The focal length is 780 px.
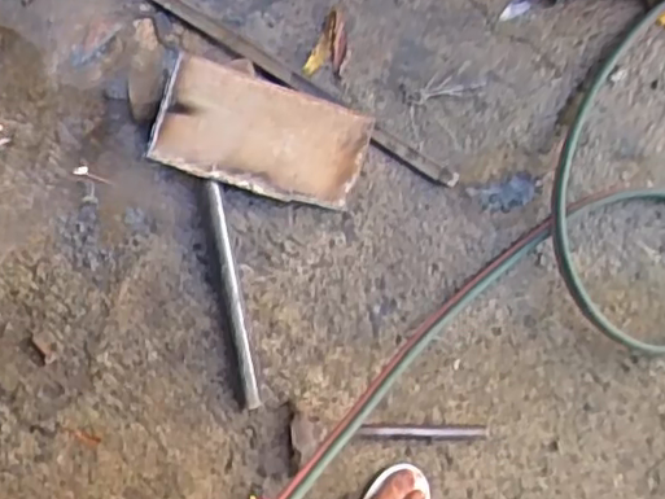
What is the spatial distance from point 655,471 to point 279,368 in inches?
21.71

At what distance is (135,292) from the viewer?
3.251 feet

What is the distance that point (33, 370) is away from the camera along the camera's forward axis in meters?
0.967

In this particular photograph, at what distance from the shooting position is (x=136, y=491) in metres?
0.994

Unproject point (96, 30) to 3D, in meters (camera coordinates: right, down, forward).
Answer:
(-0.299, -0.277, 0.975)

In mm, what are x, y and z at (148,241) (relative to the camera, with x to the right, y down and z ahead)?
(-238, -10, 990)

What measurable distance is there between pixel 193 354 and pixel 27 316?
21.7cm

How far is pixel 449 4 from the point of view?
103.9 cm

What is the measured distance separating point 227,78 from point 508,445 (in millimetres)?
610

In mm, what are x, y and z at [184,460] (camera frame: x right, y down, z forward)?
(-195, 278, 1004)

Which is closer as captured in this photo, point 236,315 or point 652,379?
point 236,315

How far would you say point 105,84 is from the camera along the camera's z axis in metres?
0.980

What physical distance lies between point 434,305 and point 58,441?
52.3cm

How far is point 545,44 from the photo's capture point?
3.451ft

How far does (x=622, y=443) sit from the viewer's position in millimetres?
1099

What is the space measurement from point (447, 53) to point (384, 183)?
0.188 metres

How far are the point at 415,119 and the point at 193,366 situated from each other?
43.3 cm

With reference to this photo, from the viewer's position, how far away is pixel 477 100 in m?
1.048

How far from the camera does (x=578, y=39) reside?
3.453 ft

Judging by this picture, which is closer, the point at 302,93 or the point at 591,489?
the point at 302,93
